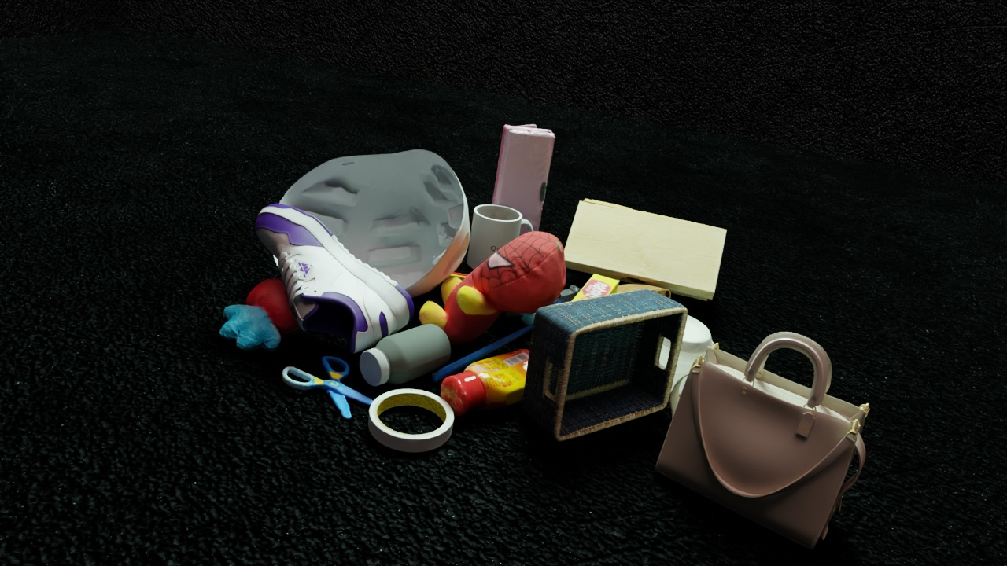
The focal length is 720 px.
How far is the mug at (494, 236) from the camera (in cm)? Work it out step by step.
Edges: (470, 230), (533, 230)
True size parallel to the image plane ≈ 11.0 cm
Size in pixels = 533 - 470 = 63 px
Depth = focal length × true size / size in pixels = 720 × 11.0 / 63 = 125.7 cm
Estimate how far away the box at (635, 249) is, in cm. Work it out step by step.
Edges: (568, 231), (719, 266)
True size parallel to the image plane ≈ 26.2 cm
Size in pixels = √((719 - 568)² + (266 - 231)²) = 155 px
Depth = focal length × true size / size in pixels = 720 × 26.2 / 155 = 121.7 cm
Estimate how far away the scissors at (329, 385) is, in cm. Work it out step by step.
Edges: (282, 372), (351, 413)
True size parallel to the image plane ≈ 9.4 cm
Size in pixels = √((351 - 282)² + (413 - 372)²) = 80 px
Depth = focal length × true size / size in pixels = 720 × 9.4 / 80 = 84.6 cm
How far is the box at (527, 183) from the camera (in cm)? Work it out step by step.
Edges: (550, 130), (534, 230)
True size parallel to the image plane ≈ 18.2 cm
Size in pixels = √((550 - 534)² + (230 - 130)²) = 101 px
Depth = focal length × true size / size in pixels = 720 × 18.2 / 101 = 129.7 cm
